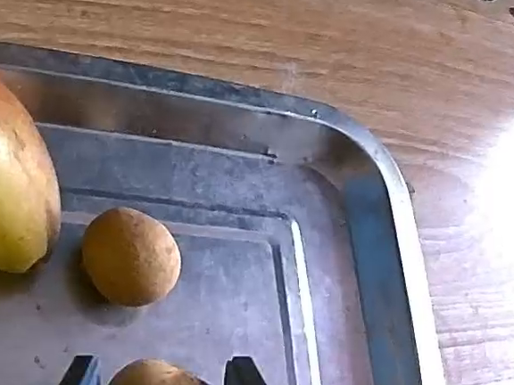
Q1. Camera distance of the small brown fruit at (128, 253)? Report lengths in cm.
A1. 18.4 centimetres

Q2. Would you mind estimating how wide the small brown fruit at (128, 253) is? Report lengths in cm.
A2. 2.6 centimetres

